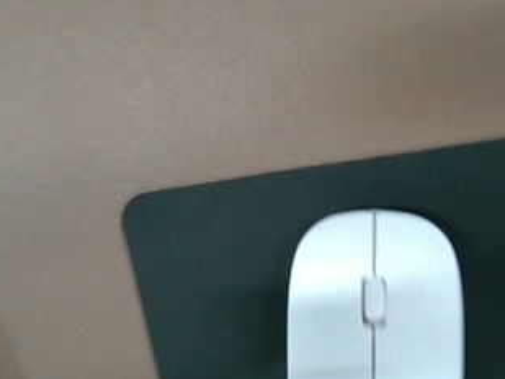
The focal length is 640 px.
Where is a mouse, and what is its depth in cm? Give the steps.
Position in the image: (376, 324)
Edge pixels: (288, 363), (463, 363)
Apparent size = 463 - 288 = 175 px
Physical size ≈ 5.6 cm
Depth = focal length · physical size / apparent size = 640 · 5.6 / 175 = 20.5 cm
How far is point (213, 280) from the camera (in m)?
0.22
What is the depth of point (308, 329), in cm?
19.9
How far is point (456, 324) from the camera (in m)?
0.20
